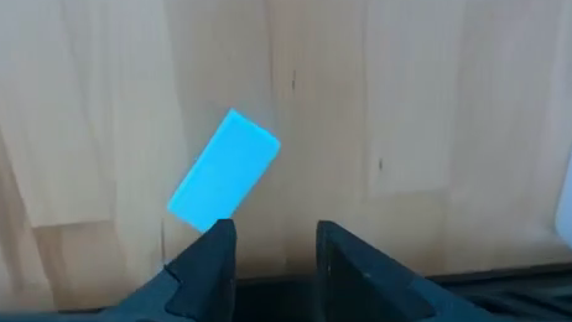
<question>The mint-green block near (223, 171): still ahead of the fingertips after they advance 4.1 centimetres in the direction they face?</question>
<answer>Yep</answer>
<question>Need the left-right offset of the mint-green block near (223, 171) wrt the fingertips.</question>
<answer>1.9 centimetres to the left</answer>
